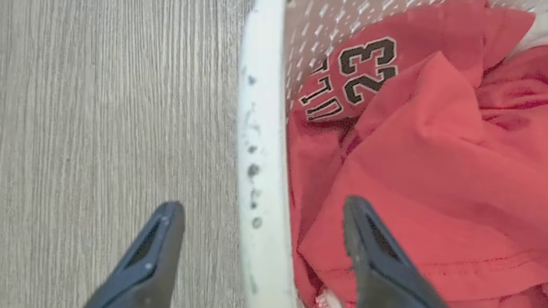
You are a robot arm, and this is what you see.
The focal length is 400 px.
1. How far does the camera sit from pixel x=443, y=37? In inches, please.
~8.2 inches
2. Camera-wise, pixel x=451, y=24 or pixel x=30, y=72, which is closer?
pixel x=451, y=24
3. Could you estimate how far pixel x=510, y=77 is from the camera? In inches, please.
~8.9 inches
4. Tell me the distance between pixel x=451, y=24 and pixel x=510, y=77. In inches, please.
~2.1 inches
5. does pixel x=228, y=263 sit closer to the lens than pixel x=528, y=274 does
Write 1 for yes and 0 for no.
0
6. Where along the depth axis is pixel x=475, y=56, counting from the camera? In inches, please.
~8.1 inches
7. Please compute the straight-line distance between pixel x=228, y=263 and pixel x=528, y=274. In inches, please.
~6.5 inches
